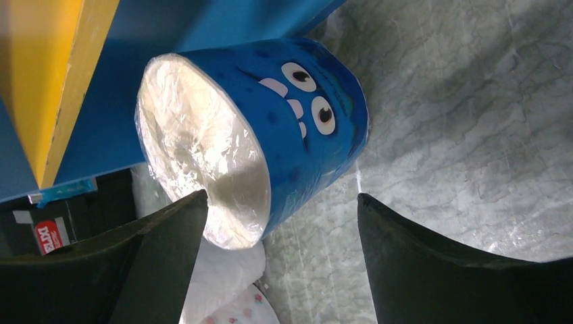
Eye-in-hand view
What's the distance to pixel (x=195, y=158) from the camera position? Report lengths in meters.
0.148m
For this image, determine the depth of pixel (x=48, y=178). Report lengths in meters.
0.314m
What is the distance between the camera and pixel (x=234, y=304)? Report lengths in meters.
0.327m
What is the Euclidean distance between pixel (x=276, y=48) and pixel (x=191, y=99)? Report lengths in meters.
0.060m
